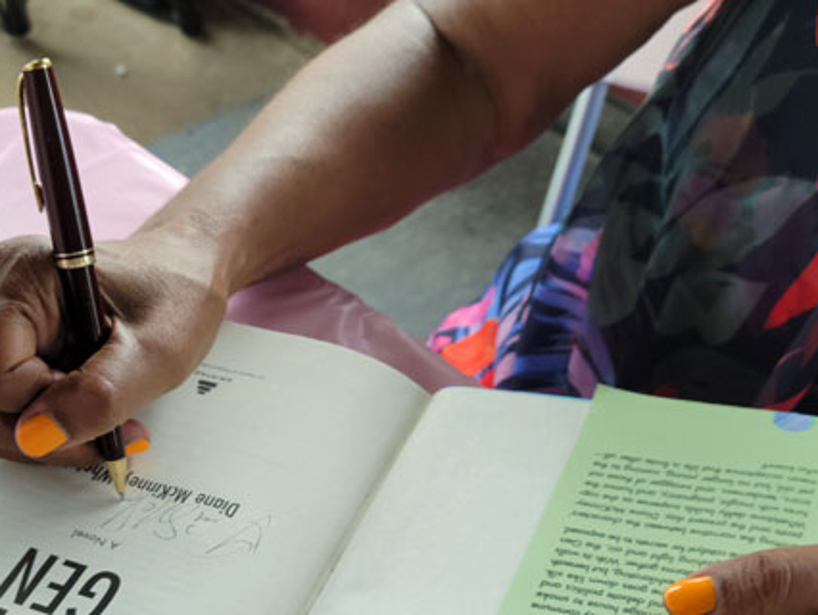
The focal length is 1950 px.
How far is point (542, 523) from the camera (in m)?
0.602
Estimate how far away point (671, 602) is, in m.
0.563
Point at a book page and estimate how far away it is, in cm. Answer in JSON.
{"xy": [87, 602], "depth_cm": 57.5}
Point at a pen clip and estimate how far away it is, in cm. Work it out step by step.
Location: (24, 127)
Opposite edges: (27, 62), (39, 210)
Size in the image = √((39 - 27)² + (210 - 62)²) = 148 px
True size ≈ 4.5 cm
Depth = focal length × true size / size in the image = 1950 × 4.5 / 148 = 59.3 cm
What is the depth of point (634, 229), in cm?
81.0
